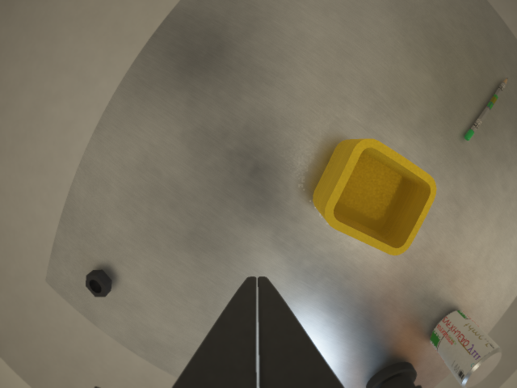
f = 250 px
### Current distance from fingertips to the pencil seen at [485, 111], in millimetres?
338 millimetres away.

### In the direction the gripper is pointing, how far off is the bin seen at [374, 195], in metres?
0.120 metres forward.

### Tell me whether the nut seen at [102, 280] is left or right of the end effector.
left

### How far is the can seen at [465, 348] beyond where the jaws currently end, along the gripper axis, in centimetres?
3.5 centimetres.

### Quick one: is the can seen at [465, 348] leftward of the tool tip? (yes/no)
no

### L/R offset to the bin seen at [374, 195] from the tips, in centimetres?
That's 12.3 centimetres to the right.

